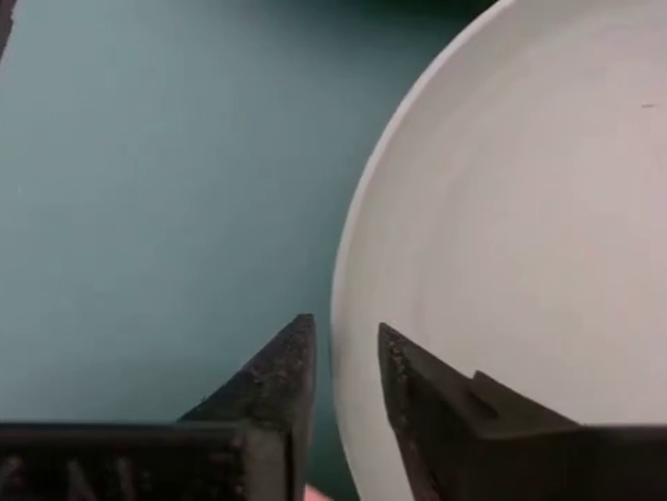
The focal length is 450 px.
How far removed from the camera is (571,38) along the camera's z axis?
126mm

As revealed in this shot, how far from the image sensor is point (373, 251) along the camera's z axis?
11.4 cm

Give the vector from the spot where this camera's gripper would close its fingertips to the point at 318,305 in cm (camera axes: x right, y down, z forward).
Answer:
(-0.6, -0.2, 2.9)

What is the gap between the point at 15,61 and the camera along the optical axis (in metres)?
0.144

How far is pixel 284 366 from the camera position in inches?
3.01

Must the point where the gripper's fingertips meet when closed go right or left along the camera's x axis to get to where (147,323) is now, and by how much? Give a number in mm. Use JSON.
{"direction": "left", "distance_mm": 60}

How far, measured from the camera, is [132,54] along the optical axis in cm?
14.4

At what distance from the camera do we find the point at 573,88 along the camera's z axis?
0.128 m

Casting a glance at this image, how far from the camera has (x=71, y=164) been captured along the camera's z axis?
14.2 centimetres

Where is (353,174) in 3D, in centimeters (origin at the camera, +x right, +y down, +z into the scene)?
(0.6, -2.3, 14.1)

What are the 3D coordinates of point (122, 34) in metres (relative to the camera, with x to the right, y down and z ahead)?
(-0.070, -0.072, 0.144)

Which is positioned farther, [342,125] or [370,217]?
[342,125]

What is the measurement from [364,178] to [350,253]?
18 mm

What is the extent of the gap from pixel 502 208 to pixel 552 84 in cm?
3.6

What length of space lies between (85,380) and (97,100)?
91mm

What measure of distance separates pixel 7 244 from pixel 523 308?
0.527 ft

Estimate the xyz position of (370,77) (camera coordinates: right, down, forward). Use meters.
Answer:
(0.011, -0.054, 0.142)

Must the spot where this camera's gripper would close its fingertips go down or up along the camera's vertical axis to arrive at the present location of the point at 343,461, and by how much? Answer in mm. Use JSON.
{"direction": "down", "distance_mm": 41}

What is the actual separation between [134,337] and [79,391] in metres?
0.025

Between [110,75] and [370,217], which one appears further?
[110,75]

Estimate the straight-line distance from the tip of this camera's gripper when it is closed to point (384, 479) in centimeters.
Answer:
3.9

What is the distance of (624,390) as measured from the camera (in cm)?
12.7

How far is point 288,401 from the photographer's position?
65mm

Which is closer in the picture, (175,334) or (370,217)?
(370,217)

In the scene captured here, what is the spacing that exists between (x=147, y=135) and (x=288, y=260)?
0.201 ft
